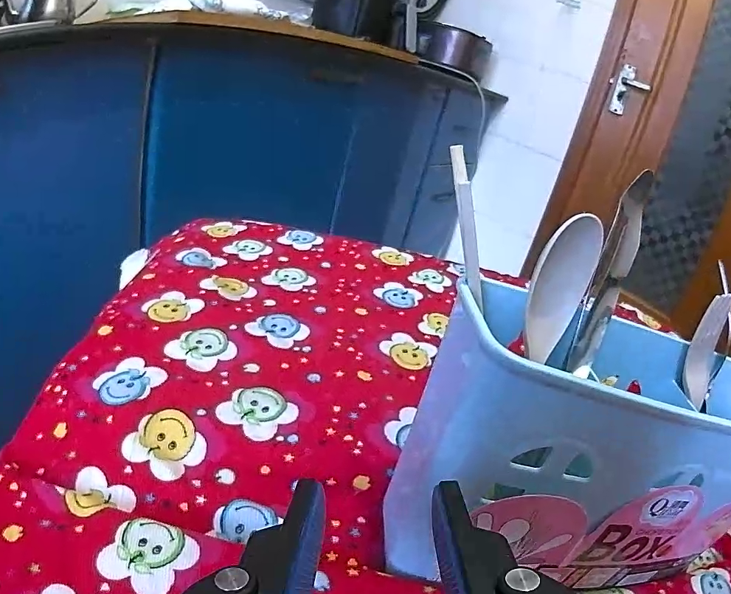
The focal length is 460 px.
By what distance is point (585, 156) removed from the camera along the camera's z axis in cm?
131.7

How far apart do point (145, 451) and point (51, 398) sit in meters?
0.07

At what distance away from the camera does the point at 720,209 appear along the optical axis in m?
1.11

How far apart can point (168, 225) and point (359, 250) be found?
1.188ft

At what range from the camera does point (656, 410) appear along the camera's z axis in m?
0.12

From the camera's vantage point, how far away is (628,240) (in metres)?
0.16

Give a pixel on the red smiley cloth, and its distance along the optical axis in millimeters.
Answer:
(215, 387), 231 millimeters

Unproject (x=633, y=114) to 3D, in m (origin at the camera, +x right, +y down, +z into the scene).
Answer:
(0.823, -0.615, 1.184)

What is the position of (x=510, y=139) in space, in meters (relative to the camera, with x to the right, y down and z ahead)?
(0.489, -0.558, 1.461)

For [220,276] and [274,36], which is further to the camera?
[274,36]

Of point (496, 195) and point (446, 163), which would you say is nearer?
point (446, 163)

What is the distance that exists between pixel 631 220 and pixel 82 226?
1.932ft

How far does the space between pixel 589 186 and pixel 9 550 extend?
157.0 cm

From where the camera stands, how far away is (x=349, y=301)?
342 mm

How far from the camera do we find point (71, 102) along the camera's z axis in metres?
0.42

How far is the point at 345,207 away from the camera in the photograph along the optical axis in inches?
40.46

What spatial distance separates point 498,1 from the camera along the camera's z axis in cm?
130.9

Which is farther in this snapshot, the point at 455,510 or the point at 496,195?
the point at 496,195
